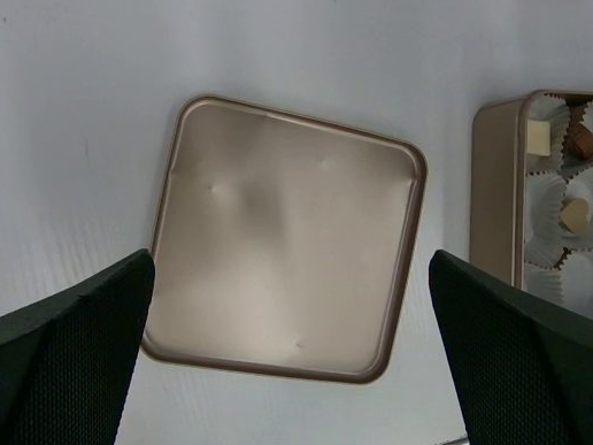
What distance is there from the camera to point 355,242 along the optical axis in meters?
0.34

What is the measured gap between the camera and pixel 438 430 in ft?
1.21

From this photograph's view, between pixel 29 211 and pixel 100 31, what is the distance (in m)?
0.13

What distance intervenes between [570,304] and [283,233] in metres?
0.24

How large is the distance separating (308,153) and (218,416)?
0.20 meters

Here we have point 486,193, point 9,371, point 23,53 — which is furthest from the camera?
point 486,193

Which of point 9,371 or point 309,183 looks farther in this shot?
point 309,183

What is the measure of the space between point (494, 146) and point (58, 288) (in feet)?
1.05

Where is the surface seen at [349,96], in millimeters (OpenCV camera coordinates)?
(40, -93, 330)

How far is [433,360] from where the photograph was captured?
0.36m

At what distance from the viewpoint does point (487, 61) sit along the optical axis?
0.35m

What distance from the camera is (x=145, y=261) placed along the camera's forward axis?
0.470 feet

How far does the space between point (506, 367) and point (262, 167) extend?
0.24 metres

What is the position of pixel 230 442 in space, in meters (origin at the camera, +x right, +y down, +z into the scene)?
(-0.048, 0.160, 0.334)

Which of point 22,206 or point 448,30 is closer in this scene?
point 22,206

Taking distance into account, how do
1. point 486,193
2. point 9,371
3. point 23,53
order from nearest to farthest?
point 9,371 < point 23,53 < point 486,193

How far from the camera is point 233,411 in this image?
33.2cm

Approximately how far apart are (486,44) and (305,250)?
217 millimetres

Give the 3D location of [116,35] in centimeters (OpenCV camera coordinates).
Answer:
(-11.9, -12.4, 29.4)

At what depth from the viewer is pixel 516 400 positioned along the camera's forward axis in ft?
0.30

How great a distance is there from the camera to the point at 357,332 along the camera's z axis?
13.65 inches

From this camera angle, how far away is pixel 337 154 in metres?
0.33

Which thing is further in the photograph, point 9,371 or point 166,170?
point 166,170
